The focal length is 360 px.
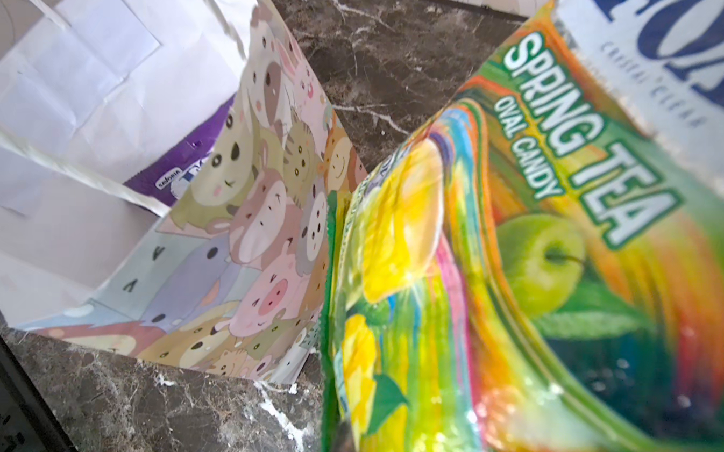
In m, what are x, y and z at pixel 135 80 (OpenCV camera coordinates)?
(-0.169, -0.102, 0.280)

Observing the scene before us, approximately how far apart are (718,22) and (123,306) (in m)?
0.198

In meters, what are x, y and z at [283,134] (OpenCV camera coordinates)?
(-0.045, -0.049, 0.212)

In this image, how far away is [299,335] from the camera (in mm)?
321

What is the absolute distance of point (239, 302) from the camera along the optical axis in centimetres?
21.6

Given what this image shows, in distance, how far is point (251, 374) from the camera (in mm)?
291

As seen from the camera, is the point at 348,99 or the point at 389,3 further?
the point at 389,3

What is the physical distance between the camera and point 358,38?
0.556 meters

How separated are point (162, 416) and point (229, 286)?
294 millimetres

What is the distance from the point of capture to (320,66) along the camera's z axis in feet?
1.818

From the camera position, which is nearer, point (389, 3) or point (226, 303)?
point (226, 303)

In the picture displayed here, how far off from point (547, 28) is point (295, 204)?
0.170 metres

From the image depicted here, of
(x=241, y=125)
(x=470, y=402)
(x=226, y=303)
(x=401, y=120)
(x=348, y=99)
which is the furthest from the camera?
(x=348, y=99)

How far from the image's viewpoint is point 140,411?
0.408 m

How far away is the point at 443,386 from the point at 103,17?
0.307m

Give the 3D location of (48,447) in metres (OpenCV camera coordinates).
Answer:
(-0.347, 0.230, 0.412)

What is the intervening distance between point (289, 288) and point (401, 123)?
0.289 metres

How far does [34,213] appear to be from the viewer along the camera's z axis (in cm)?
23.8

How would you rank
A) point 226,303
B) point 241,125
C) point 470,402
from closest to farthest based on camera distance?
1. point 470,402
2. point 241,125
3. point 226,303

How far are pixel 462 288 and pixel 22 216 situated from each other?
0.279 meters

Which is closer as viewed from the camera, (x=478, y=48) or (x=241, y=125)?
(x=241, y=125)

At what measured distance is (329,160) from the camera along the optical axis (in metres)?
0.290

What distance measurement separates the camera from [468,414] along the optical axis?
0.193ft
